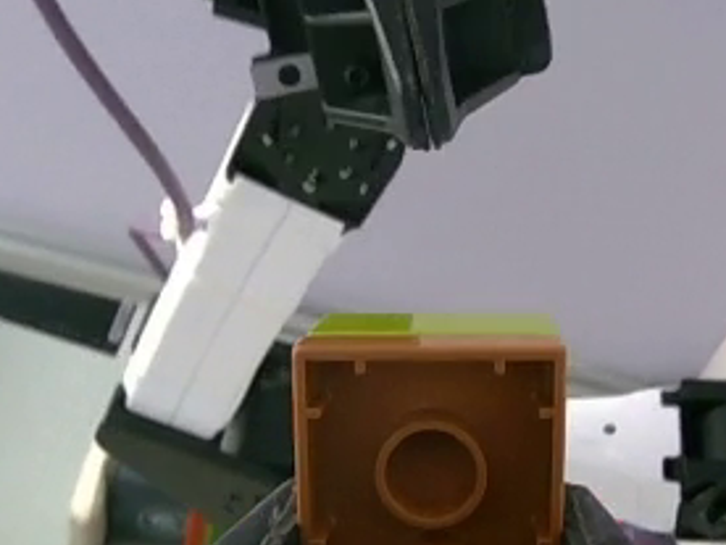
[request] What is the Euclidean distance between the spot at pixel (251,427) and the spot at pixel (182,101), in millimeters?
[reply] 324 mm
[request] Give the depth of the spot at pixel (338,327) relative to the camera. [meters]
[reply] 0.131 m
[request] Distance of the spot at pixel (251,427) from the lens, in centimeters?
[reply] 55.2 cm
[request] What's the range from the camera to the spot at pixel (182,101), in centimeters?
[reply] 79.1 cm
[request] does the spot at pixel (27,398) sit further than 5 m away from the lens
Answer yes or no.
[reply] no
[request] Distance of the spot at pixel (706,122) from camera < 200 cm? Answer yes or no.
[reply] yes
